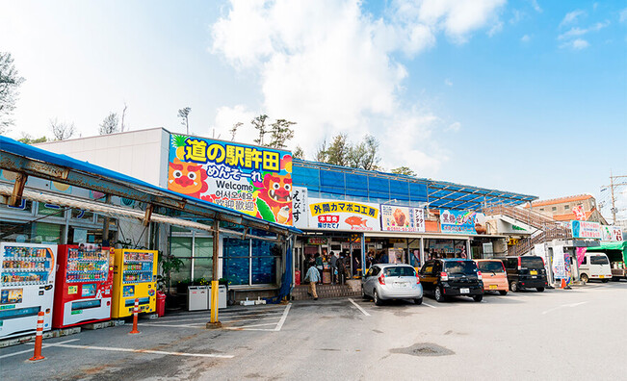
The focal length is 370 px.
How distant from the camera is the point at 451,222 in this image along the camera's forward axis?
76.6 ft

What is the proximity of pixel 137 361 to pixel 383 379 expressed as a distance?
4.36 m

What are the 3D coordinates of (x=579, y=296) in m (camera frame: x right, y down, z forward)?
(11.94, 4.78, 16.61)

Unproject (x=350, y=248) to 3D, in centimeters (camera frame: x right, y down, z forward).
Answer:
(216, 343, 2178)

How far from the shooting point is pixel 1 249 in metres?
8.01

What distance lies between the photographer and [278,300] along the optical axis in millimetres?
16109

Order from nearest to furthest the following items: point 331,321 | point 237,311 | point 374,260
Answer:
point 331,321
point 237,311
point 374,260

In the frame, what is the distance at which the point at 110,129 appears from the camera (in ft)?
132

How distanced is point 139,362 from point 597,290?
76.4 ft

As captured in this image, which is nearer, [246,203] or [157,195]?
[157,195]

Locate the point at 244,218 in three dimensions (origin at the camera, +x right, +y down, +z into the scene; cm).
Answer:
(-227, 93, 1209)

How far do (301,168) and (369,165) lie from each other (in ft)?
77.2

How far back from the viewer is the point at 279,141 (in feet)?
128

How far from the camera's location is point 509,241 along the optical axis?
27.5 meters

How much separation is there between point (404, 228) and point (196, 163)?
11981 millimetres

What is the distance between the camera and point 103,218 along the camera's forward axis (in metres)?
13.3

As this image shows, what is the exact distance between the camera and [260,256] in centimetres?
1781

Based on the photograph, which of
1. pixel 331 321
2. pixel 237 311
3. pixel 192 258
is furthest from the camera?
pixel 192 258

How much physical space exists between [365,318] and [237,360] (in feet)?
17.9

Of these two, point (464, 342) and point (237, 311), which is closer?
point (464, 342)

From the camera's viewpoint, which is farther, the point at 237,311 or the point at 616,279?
the point at 616,279

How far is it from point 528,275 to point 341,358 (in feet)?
52.0

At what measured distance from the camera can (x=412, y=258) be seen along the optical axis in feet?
74.7
